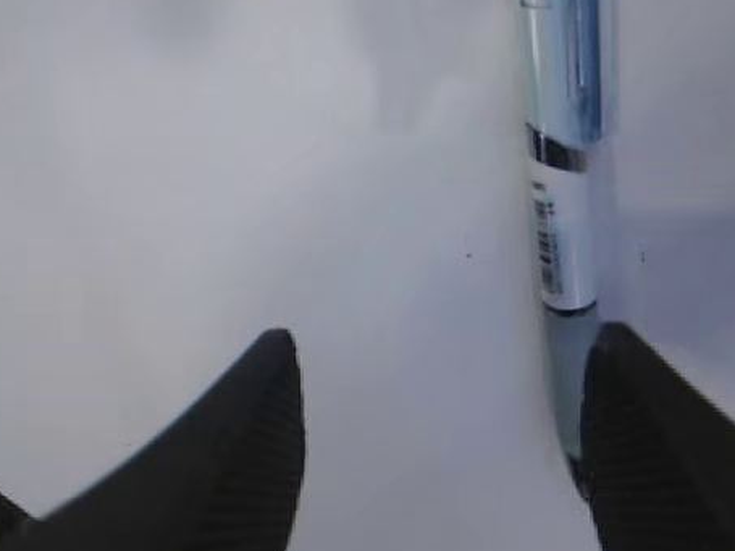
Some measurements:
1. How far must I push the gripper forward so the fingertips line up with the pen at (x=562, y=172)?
4.2 cm
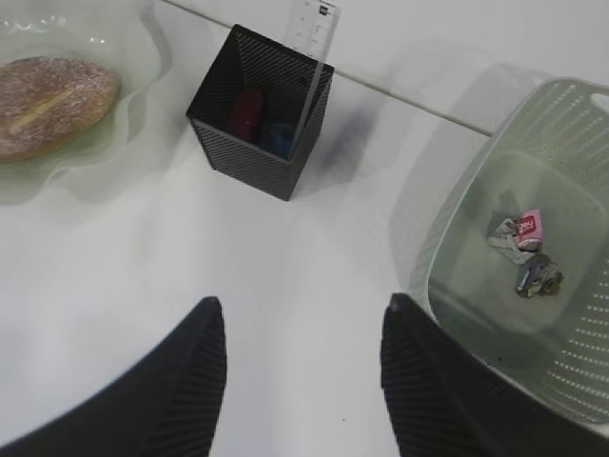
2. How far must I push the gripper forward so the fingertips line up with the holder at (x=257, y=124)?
26.1 cm
